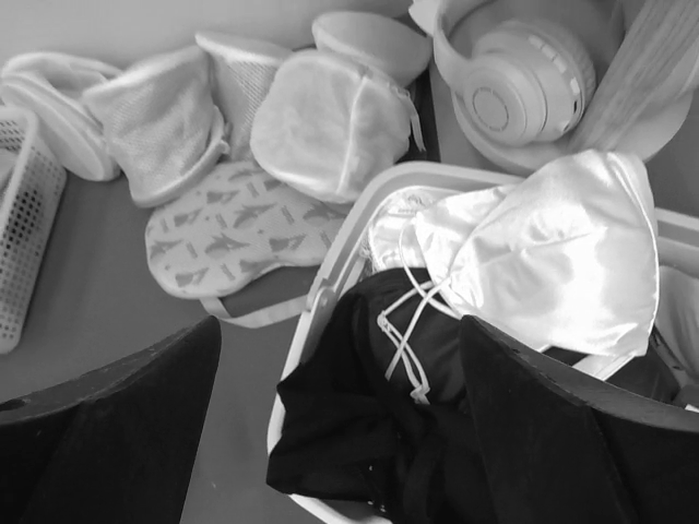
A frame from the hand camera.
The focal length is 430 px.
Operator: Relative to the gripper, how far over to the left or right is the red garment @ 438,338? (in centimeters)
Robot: 6.7 centimetres right
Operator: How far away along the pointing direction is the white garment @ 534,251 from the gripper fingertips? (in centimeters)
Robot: 9.4 centimetres
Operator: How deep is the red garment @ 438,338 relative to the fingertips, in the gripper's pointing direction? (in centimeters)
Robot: 7.4 centimetres
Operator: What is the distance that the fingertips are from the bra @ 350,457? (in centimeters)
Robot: 12.6 centimetres
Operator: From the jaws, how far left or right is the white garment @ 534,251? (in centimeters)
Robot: 11.8 centimetres right
